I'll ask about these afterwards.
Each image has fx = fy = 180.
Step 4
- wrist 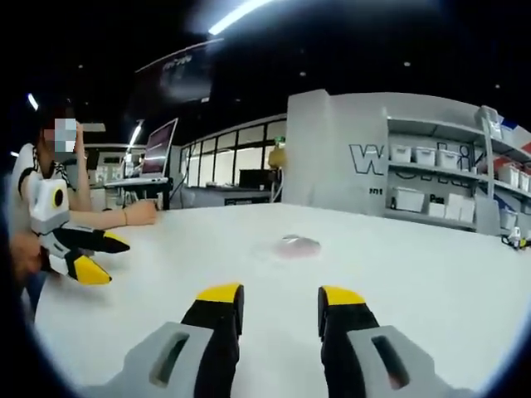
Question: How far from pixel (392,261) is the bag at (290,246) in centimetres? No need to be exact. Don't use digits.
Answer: twenty-one centimetres

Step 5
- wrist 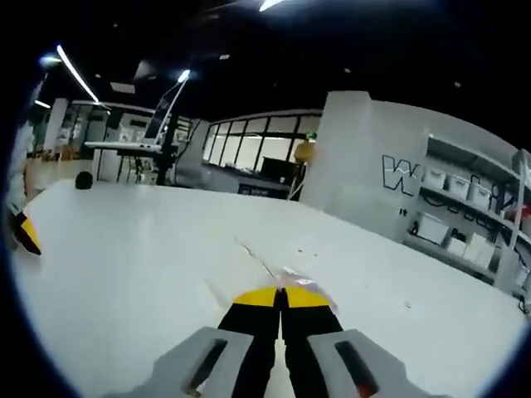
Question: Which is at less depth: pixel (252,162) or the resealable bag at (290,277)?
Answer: the resealable bag at (290,277)

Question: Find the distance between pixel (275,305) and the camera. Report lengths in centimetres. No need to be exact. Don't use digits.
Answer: nine centimetres

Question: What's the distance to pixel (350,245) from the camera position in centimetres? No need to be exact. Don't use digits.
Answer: forty-seven centimetres

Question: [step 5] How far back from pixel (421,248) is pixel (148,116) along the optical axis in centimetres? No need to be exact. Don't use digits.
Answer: two hundred forty-nine centimetres

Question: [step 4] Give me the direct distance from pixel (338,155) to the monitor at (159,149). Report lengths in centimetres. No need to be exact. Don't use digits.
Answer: two hundred fifty-three centimetres

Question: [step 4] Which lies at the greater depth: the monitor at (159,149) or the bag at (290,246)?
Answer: the monitor

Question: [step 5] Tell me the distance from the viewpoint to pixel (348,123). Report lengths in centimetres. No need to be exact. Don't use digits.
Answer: two hundred thirty-six centimetres

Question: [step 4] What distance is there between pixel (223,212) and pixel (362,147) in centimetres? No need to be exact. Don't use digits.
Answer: two hundred forty-four centimetres

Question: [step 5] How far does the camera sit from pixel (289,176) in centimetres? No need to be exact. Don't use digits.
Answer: two hundred sixty-seven centimetres

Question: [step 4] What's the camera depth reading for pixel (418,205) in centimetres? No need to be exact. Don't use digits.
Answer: one hundred sixty-six centimetres

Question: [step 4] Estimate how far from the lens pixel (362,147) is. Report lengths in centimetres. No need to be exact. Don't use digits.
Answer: two hundred thirty-five centimetres

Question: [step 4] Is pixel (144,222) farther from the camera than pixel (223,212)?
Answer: no

